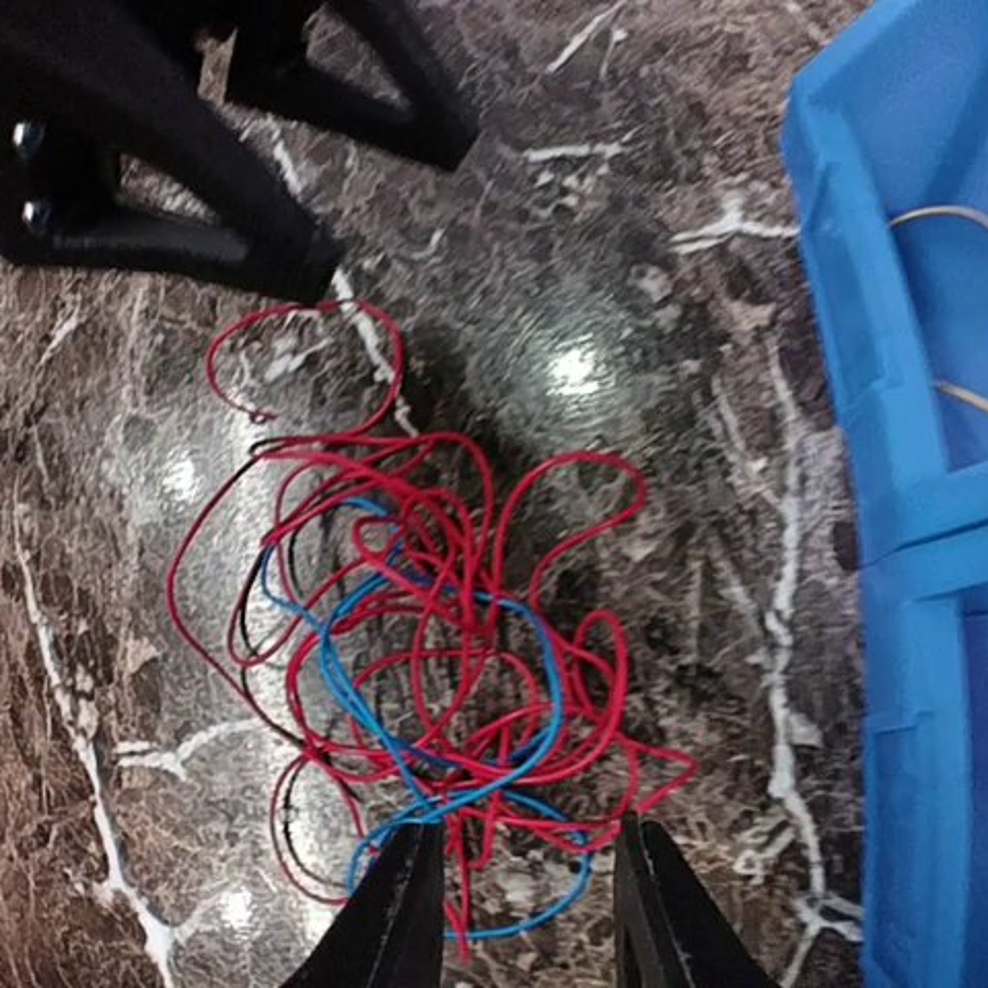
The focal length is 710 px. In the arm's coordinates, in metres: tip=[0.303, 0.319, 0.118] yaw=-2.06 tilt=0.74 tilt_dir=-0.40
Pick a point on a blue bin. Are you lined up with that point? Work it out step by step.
Blue bin: pixel (945, 101)
Going straight down, the gripper lands at: (559, 780)
Offset right in the image ≈ 0.132 m
Offset up in the image ≈ 0.194 m
Image right, in the arm's axes = (cos(yaw), sin(yaw)) = (cos(-2.06), sin(-2.06)) = (-0.470, -0.883)
Image up, in the arm's axes = (-sin(yaw), cos(yaw)) = (0.883, -0.470)
Move = offset right · image right + offset up · image up = 0.132 · (-0.470, -0.883) + 0.194 · (0.883, -0.470) = (0.109, -0.208) m
Target = tip + move = (0.303, 0.319) + (0.109, -0.208) = (0.412, 0.111) m
Distance to move = √(0.109² + (-0.208)²) = 0.235 m
Lined up (within 0.02 m)? 0.235 ≥ 0.02, so no
